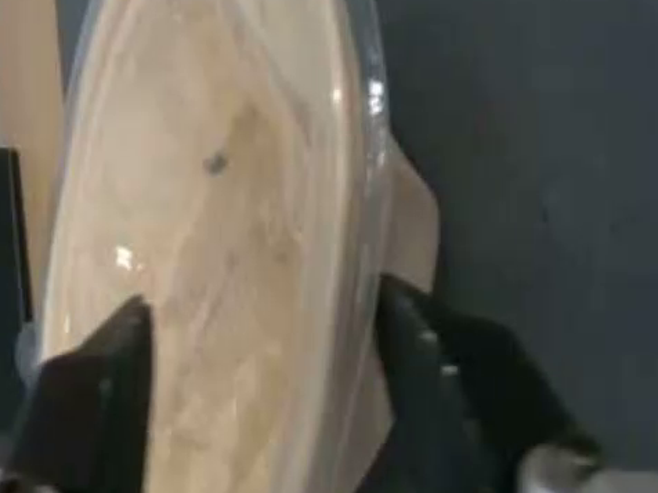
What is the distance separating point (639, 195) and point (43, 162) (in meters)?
0.459

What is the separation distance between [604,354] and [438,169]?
0.055 meters

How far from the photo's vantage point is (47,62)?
0.487 m

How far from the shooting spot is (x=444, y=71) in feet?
0.598

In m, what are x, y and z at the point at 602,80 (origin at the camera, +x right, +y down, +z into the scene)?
(0.054, -0.025, 0.150)

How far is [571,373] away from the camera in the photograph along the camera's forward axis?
0.513 ft

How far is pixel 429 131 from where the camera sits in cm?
18.7

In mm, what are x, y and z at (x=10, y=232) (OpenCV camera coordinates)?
(-279, -10, 549)

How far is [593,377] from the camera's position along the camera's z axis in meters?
0.153

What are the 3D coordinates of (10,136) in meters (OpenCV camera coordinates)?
(-0.305, -0.081, 0.603)

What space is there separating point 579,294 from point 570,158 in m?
0.022

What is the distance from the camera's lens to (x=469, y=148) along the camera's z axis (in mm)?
177

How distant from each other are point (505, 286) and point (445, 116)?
0.037 m

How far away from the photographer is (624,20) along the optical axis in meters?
0.147

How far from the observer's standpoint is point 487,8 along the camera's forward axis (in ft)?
0.564

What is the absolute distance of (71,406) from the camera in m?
0.090
